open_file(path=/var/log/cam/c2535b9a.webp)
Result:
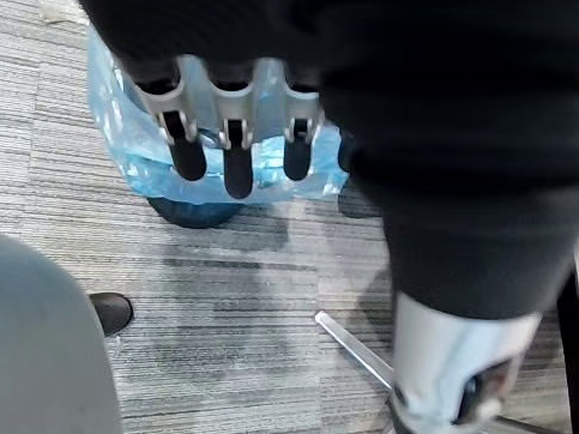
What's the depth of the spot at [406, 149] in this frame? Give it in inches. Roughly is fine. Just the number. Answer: 2
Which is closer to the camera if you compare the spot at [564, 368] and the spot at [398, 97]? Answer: spot at [398, 97]
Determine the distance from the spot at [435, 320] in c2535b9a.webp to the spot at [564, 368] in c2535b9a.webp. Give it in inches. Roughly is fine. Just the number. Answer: 38
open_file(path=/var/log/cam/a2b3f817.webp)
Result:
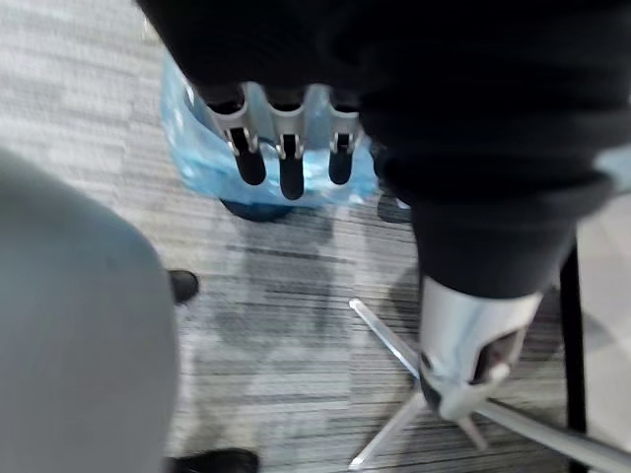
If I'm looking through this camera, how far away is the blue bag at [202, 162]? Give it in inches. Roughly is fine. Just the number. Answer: 10
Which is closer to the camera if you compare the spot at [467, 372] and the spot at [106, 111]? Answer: spot at [467, 372]
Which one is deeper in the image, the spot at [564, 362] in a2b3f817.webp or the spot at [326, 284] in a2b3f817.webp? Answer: spot at [564, 362] in a2b3f817.webp
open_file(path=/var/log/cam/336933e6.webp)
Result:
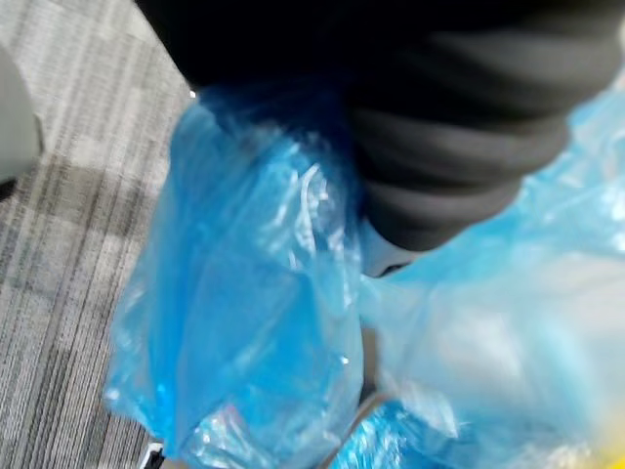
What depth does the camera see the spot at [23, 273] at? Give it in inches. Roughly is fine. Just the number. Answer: 16
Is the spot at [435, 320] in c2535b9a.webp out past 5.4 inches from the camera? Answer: No
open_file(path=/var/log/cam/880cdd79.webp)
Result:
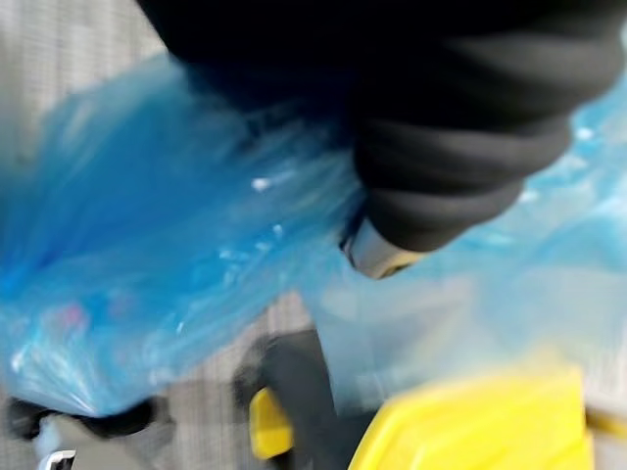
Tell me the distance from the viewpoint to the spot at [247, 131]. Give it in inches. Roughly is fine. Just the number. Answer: 4
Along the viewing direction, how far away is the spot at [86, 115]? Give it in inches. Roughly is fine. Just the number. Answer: 5
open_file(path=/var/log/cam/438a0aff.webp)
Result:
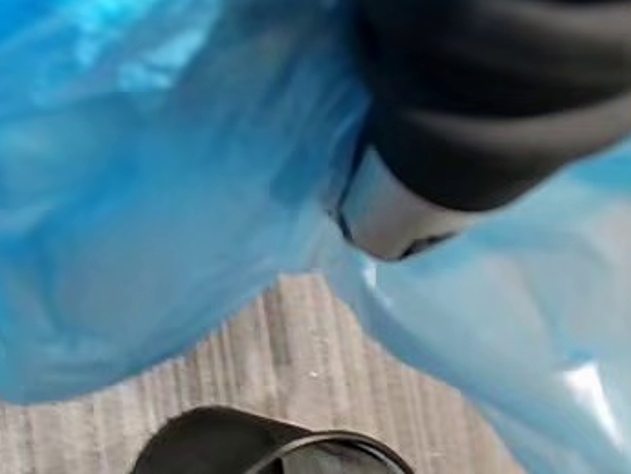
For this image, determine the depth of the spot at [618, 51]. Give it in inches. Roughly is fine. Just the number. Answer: 2
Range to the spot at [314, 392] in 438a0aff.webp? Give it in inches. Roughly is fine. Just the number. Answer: 27
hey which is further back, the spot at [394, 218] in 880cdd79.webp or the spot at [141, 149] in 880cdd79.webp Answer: spot at [141, 149] in 880cdd79.webp
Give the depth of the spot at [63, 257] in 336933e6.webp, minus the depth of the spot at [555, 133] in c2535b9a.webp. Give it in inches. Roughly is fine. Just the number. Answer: 15
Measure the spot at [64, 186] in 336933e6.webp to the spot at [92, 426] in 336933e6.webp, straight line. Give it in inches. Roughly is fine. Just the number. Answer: 14
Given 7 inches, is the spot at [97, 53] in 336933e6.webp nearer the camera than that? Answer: No
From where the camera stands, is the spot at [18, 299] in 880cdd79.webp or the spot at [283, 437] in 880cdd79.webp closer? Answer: spot at [18, 299] in 880cdd79.webp
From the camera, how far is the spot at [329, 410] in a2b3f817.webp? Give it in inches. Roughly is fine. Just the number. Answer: 23
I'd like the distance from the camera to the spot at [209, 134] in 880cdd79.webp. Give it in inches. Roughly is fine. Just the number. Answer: 4
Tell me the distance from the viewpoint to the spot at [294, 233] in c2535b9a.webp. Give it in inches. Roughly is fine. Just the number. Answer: 25
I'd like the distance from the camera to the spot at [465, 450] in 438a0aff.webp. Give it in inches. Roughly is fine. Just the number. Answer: 32
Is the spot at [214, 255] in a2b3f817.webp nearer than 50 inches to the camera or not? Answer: Yes
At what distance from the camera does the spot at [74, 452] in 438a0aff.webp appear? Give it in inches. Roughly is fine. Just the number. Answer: 21
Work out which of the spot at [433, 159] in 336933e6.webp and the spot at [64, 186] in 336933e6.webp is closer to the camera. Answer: spot at [433, 159] in 336933e6.webp
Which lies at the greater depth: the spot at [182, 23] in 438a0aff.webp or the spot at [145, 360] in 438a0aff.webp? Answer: spot at [145, 360] in 438a0aff.webp
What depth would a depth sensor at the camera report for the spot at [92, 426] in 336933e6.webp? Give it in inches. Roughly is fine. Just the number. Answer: 17
